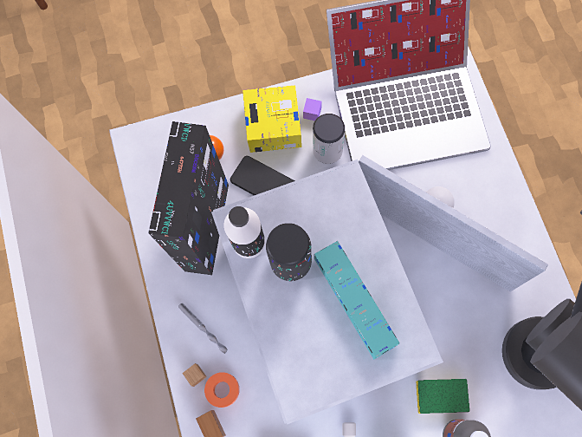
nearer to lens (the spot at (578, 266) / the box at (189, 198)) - The box at (189, 198)
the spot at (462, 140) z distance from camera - 1.40 m
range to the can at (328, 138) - 1.29 m
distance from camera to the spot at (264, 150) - 1.41 m
